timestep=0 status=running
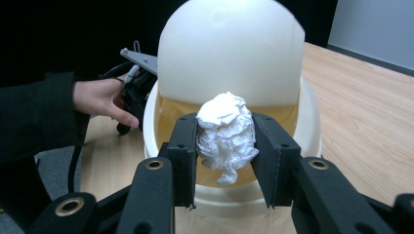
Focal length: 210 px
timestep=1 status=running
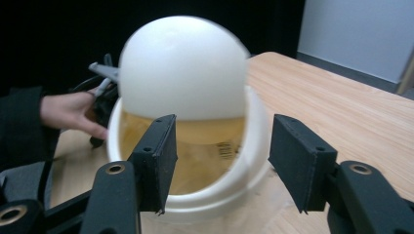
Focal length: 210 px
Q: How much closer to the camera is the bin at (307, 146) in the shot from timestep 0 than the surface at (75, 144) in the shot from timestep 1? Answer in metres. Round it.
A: 0.31
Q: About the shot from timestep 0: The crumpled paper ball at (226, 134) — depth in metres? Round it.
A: 0.09
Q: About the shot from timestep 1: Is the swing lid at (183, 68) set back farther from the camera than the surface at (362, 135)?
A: Nope.
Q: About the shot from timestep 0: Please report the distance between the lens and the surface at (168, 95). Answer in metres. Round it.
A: 0.14
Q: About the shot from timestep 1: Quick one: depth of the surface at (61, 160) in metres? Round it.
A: 0.40
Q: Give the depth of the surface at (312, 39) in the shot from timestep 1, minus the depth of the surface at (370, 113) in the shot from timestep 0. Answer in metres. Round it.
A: 1.29
